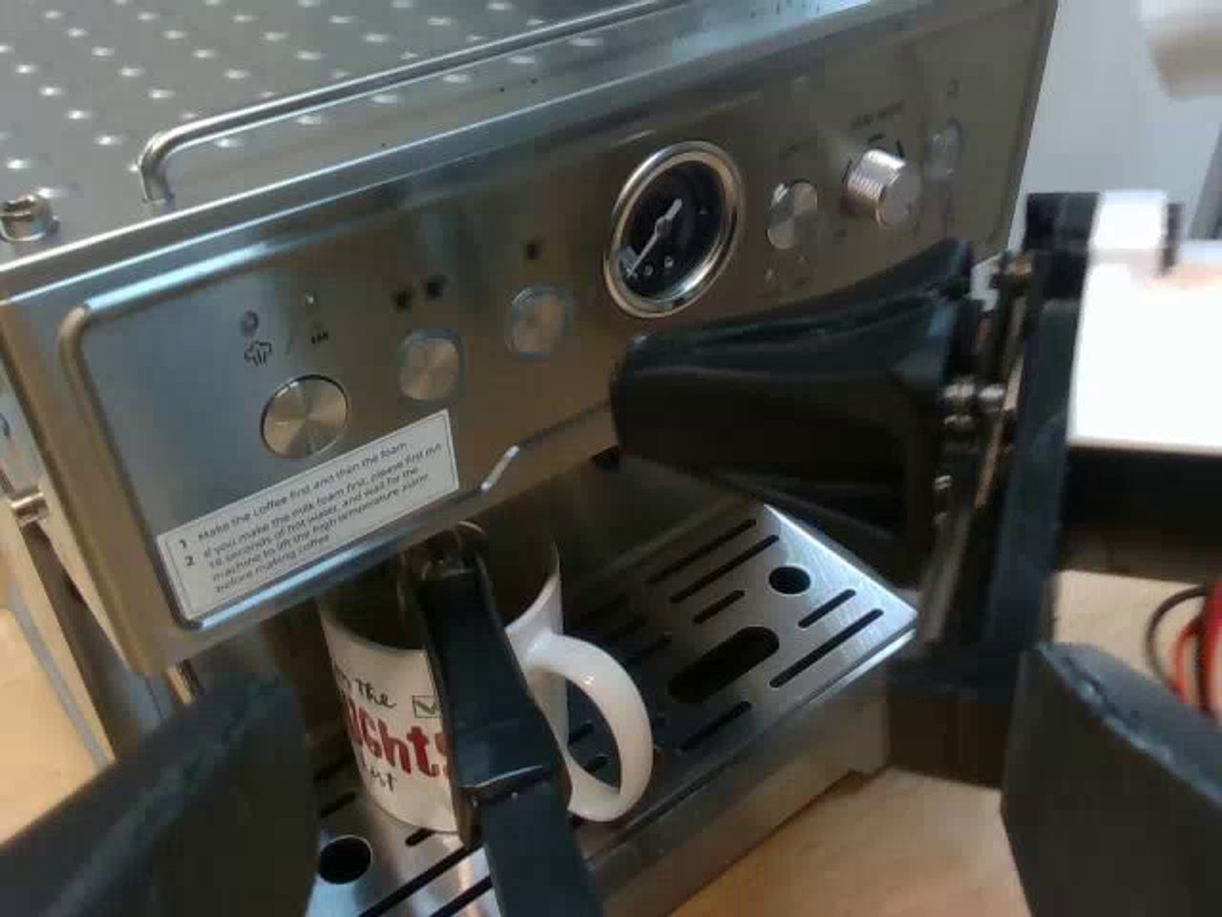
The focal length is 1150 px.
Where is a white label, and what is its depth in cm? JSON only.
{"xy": [243, 545], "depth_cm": 25.0}
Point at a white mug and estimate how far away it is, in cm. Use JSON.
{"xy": [384, 679], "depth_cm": 36.5}
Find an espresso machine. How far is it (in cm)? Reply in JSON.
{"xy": [337, 262], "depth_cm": 23.0}
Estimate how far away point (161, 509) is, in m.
0.232
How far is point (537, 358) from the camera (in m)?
0.280
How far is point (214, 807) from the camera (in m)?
0.096
